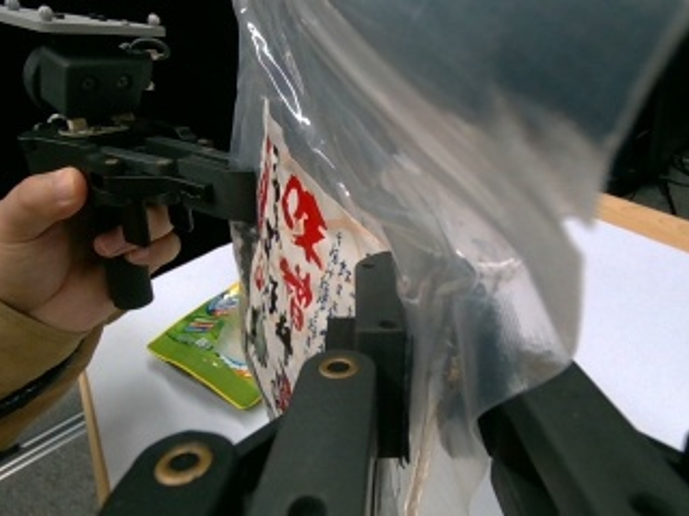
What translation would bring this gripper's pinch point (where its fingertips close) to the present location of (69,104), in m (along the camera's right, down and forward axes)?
(-0.151, -0.083, 0.128)

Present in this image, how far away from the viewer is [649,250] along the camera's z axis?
0.42 m

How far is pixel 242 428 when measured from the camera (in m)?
0.37

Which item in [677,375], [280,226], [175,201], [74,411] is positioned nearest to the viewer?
[280,226]

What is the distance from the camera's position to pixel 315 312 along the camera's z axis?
0.14m

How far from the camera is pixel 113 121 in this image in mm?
262

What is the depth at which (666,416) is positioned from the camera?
11.78 inches

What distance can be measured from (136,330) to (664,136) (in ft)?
5.76

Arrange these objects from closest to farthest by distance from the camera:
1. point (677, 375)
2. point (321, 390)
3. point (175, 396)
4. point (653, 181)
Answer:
point (321, 390) → point (677, 375) → point (175, 396) → point (653, 181)

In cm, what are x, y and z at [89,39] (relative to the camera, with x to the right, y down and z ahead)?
(-13.0, -11.2, 24.6)

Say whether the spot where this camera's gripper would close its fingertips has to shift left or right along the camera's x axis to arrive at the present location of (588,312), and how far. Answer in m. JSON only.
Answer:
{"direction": "right", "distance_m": 0.192}

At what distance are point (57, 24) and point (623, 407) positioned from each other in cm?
39.8

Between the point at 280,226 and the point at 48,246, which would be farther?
the point at 48,246

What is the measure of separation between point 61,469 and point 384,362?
57.85 inches

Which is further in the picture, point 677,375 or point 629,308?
point 629,308

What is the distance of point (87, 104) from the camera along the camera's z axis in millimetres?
247

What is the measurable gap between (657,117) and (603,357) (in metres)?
1.49

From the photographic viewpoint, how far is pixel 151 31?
250 mm

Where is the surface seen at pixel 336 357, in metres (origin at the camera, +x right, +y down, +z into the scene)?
(-0.001, 0.015, 0.069)

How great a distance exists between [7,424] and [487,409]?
35.3 centimetres

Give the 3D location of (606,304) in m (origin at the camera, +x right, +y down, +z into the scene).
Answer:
(0.224, 0.040, 0.386)

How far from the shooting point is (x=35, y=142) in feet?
0.76

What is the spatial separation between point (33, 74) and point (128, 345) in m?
0.32

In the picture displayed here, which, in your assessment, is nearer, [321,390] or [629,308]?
[321,390]

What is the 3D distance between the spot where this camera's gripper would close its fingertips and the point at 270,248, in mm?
75

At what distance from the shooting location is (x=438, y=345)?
7.7 cm

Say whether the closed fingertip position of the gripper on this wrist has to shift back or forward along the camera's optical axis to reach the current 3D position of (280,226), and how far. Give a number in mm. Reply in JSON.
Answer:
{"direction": "forward", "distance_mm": 46}
